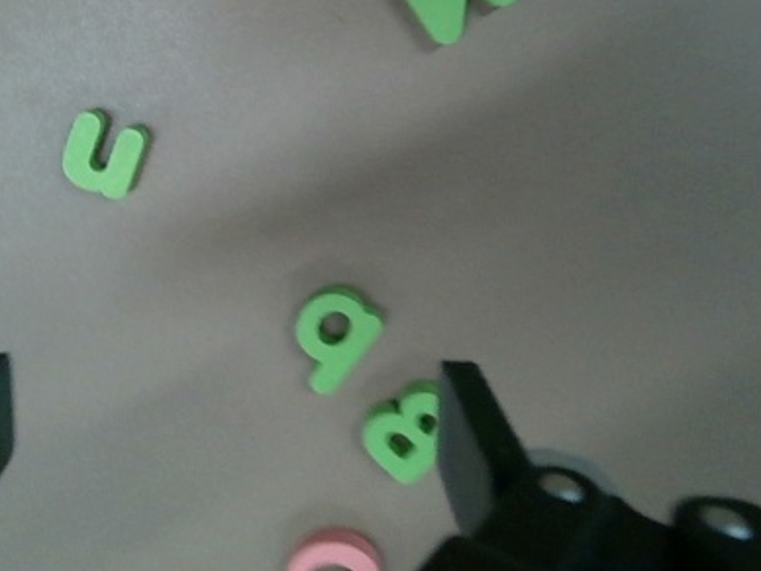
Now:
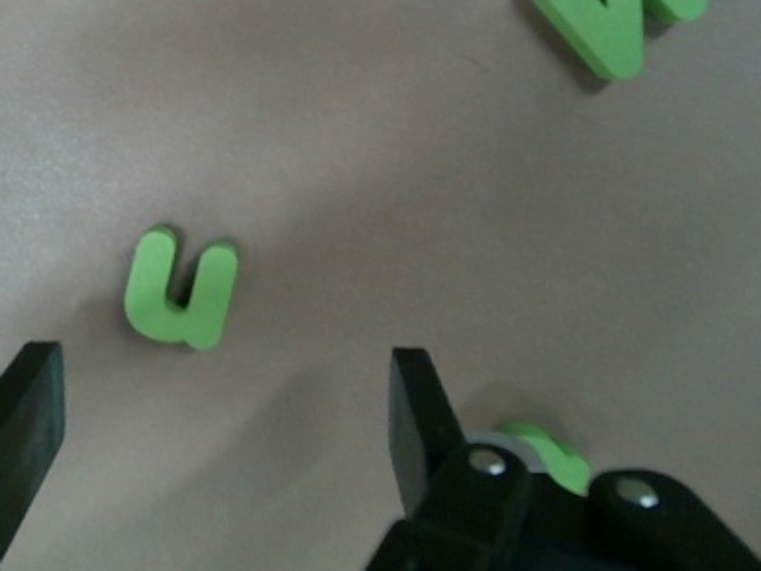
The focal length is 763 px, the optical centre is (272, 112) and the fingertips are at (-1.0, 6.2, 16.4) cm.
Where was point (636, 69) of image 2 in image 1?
[454, 38]
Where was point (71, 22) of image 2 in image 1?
out of view
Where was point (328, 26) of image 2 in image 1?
out of view
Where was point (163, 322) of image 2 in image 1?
[88, 177]
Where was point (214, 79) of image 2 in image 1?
[145, 8]
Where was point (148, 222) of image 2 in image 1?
[87, 105]
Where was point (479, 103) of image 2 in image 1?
[338, 48]
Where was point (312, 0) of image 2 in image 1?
out of view
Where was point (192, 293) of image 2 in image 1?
[110, 159]
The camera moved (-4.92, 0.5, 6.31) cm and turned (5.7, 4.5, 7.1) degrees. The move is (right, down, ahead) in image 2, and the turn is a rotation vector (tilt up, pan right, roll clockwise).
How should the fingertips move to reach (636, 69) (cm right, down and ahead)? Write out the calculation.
Match in image 1: (454, 38)
Lens distortion: small
Corrected for the turn = (454, 38) rotated by (-5.7, -4.5, -7.1) degrees = (385, 97)
Parallax in x = 385 - 636 = -251 px
Pixels from centre = 385 - 272 = 113 px
Depth = (focal length * move right - pixels from centre * move ahead) / parallax = (763 * (-4.92) - 113 * 6.31) / (-251) = (-3753.96 - 713.03) / (-251) = -4466.99 / (-251) = 17.8 cm
Right of the camera = (x - centre x) * depth / focal length = (636 - 272) * 17.8 / 763 = 8.5 cm
Down from the camera = (y - centre y) * depth / focal length = (69 - 112) * 17.8 / 763 = -1.0 cm
From the fingertips = (right, down, depth) - fingertips = (8.5, -1.0, 17.8) - (-1.0, 6.2, 16.4) = (9.5, -7.2, 1.4) cm
If I closed now, would that point be between the fingertips? no
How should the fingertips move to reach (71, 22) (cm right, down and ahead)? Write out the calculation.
Match in image 1: out of view, so can't triangulate
Depth ~ 17.9 cm
Right of the camera = (x - centre x) * depth / focal length = (71 - 272) * 17.9 / 763 = -4.7 cm
Down from the camera = (y - centre y) * depth / focal length = (22 - 112) * 17.9 / 763 = -2.1 cm
From the fingertips = (right, down, depth) - fingertips = (-4.7, -2.1, 17.9) - (-1.0, 6.2, 16.4) = (-3.7, -8.3, 1.5) cm
If I closed now, would that point be between the fingertips? no
